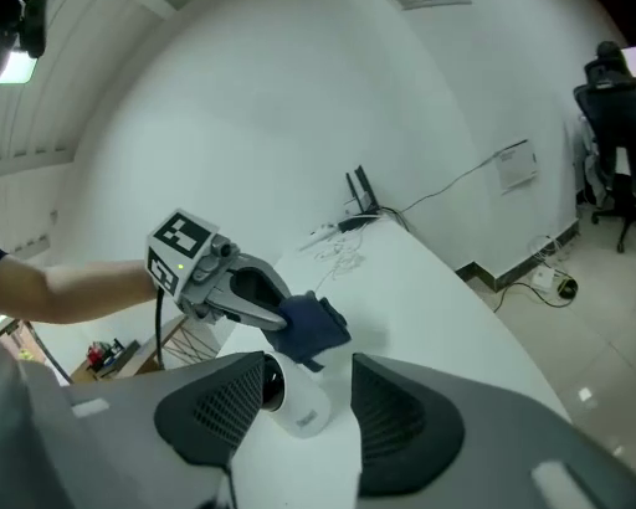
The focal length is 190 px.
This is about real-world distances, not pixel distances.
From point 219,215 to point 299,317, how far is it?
1.099m

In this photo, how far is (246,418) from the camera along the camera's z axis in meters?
0.067

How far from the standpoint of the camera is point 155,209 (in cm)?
105.9

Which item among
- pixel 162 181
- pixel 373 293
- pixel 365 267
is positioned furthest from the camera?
pixel 162 181

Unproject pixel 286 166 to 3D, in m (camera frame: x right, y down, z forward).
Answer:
(-0.167, -0.473, 0.955)

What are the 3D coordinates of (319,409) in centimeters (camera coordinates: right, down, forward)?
(0.4, 17.8, 17.8)

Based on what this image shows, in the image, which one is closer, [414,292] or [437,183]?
[414,292]

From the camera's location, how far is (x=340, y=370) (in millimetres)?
249

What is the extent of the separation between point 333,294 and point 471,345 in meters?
0.308

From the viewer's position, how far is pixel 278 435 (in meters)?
0.190

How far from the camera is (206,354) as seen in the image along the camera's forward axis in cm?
151.7

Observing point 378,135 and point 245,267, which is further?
point 378,135

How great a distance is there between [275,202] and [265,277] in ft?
2.860

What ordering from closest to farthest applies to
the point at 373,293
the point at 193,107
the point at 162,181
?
the point at 373,293
the point at 193,107
the point at 162,181

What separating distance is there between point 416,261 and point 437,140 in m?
0.859

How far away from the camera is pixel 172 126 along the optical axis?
33.46 inches

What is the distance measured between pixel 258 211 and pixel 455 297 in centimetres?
102.9

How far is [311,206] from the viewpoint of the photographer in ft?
3.376

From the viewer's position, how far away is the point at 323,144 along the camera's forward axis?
899 mm

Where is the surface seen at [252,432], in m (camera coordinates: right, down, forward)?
(-0.096, 0.267, 0.205)

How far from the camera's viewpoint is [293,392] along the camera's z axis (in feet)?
0.527

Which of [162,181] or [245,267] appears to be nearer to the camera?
[245,267]

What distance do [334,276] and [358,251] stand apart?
12.4cm
